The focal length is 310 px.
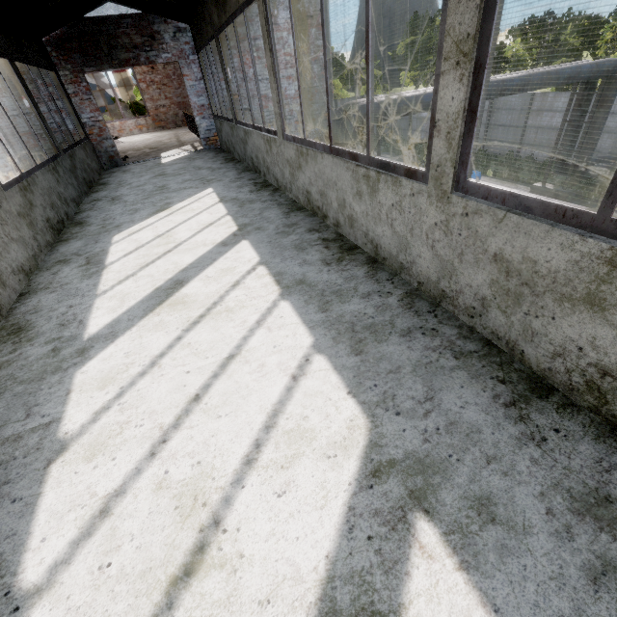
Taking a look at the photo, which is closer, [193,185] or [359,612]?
[359,612]

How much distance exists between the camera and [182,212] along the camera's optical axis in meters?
4.85

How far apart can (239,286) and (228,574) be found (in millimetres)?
2096

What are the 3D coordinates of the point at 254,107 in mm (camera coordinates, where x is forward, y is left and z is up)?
(9648, 1673, 6287)

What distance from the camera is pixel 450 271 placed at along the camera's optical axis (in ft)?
6.88

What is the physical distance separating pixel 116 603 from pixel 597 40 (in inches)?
1159

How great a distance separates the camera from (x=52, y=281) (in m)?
3.42

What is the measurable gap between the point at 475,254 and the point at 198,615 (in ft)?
6.99

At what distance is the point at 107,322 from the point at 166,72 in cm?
1924

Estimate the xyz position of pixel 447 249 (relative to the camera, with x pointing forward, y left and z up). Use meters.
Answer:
(2.05, -0.93, 0.39)

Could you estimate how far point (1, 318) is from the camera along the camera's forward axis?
2.88 m

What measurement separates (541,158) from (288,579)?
2613 centimetres

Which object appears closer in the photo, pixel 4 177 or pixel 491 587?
pixel 491 587

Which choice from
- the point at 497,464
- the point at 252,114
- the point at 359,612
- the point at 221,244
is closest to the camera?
the point at 359,612

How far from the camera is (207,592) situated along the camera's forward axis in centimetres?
114

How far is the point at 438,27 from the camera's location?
25016 millimetres

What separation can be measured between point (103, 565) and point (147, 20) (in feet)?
36.3

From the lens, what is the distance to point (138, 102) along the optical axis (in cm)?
3131

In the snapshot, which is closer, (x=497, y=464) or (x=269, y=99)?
(x=497, y=464)

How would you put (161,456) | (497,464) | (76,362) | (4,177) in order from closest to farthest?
(497,464) → (161,456) → (76,362) → (4,177)

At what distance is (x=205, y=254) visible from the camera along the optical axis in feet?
11.5

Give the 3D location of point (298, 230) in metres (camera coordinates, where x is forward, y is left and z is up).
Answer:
(3.73, 0.12, 0.94)

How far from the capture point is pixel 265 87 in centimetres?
948
